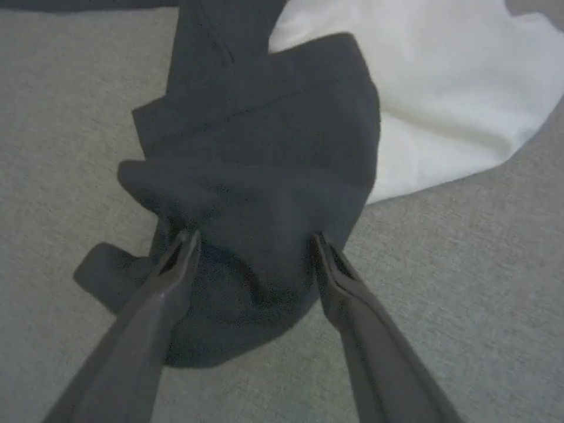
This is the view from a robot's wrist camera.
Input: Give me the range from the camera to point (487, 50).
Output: 5.9 in
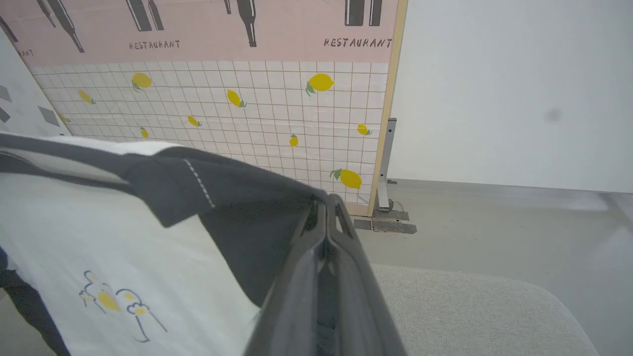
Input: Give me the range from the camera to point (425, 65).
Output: 30.9 in
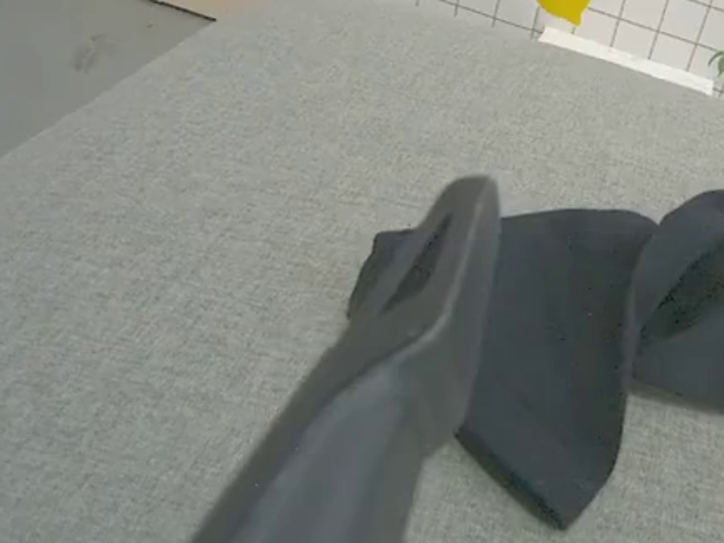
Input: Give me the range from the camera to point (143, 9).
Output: 45.9 in
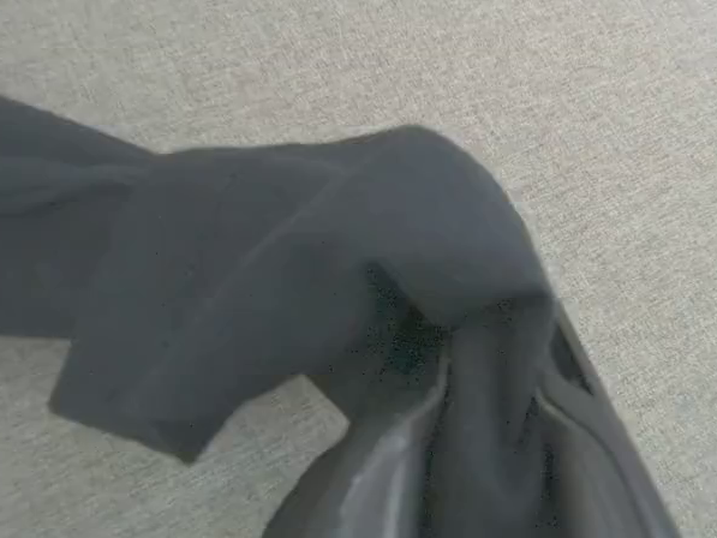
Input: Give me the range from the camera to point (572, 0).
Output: 9.5 in
